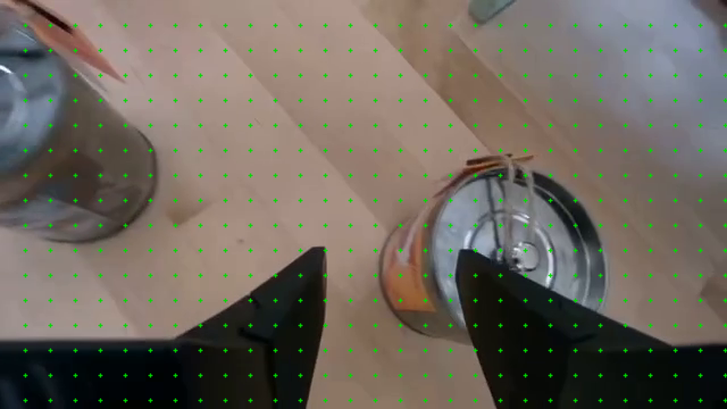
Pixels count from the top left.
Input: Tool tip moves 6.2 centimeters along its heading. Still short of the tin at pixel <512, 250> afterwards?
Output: No.
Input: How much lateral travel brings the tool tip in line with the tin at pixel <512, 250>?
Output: 5.0 centimeters right.
